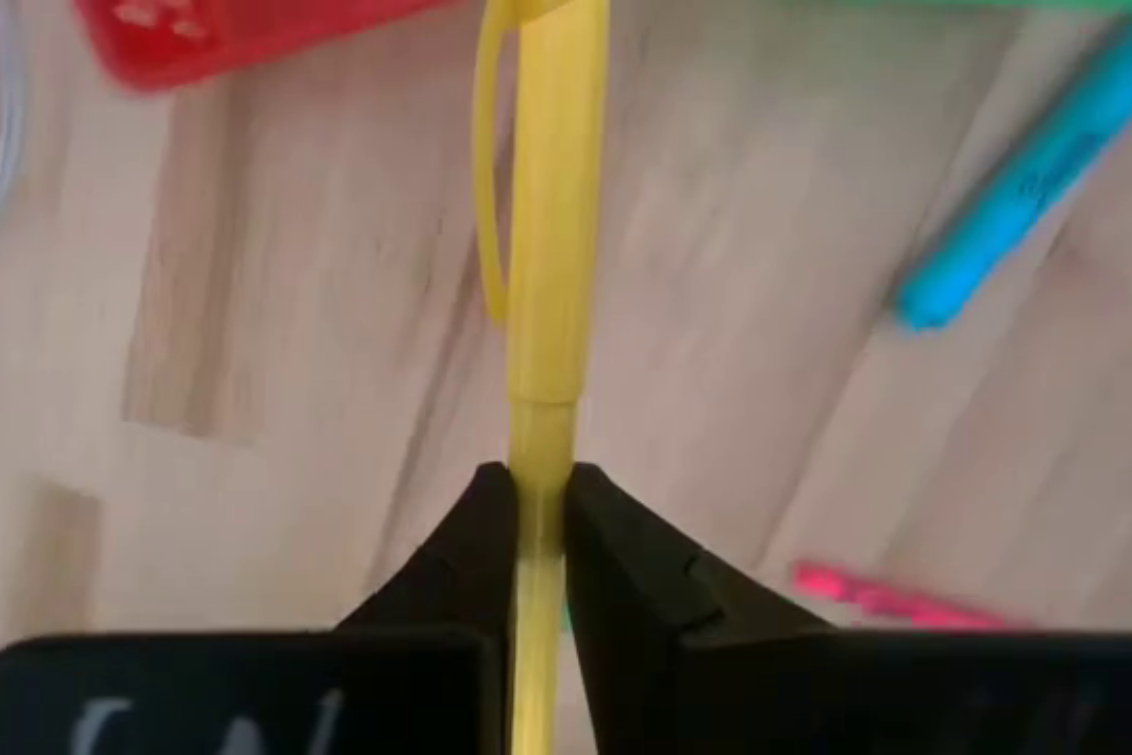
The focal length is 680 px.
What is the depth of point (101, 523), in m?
0.228
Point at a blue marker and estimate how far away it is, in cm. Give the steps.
Location: (1097, 105)
Opposite edges: (1008, 159), (1056, 201)
Size in the image = √((1056 − 1008)² + (201 − 159)²) = 64 px
True size ≈ 1.8 cm
Distance from the camera = focal length × true size ÷ size in the image = 680 × 1.8 ÷ 64 = 19.1 cm
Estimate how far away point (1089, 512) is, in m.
0.260
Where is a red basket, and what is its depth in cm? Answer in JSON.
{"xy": [166, 40], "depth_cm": 13.8}
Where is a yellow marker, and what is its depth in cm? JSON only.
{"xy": [543, 303], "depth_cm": 8.9}
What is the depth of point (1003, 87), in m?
0.209
